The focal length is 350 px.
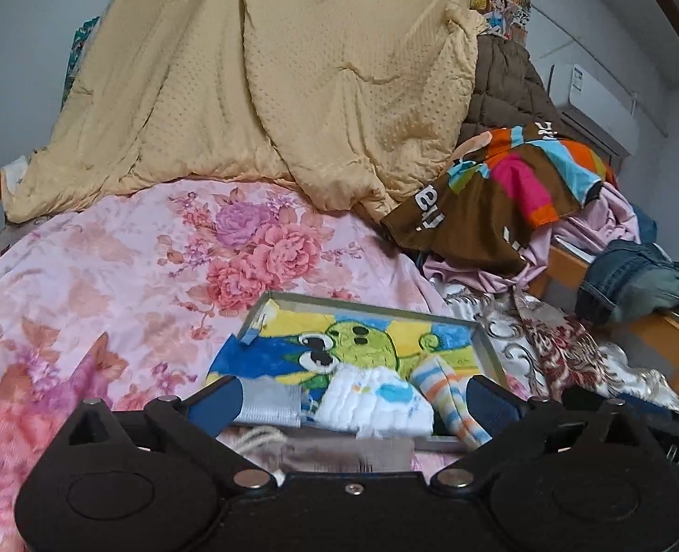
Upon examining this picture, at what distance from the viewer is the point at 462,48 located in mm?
722

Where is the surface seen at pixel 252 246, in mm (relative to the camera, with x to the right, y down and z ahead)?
(-170, -59, 662)

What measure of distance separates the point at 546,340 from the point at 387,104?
2.505 ft

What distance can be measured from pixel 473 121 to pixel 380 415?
2.503 ft

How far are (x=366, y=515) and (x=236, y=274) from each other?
58.9cm

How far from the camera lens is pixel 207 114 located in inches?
29.88

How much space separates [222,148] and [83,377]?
60.2 cm

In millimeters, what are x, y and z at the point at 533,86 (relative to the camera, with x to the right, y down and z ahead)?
(607, -618, 859)

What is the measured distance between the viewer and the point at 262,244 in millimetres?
671

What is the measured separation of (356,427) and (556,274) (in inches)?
20.32

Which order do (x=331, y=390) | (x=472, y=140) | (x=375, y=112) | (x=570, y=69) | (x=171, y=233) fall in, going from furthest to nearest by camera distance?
(x=570, y=69), (x=375, y=112), (x=472, y=140), (x=171, y=233), (x=331, y=390)

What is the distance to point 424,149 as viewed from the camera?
31.49 inches

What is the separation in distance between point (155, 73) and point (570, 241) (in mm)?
1108

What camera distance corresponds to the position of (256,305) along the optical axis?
19.65 inches

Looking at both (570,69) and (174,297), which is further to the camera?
(570,69)

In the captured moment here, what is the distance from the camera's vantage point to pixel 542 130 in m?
0.717

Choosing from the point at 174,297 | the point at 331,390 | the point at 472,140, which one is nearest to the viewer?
the point at 331,390

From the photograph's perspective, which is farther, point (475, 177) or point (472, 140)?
point (472, 140)

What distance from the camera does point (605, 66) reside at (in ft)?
4.401

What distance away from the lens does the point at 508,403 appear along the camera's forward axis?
9.8 cm

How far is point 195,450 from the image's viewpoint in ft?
0.220

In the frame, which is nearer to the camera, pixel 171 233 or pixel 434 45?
pixel 171 233

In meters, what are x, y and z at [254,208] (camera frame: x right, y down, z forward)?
(-0.180, -0.143, 0.712)
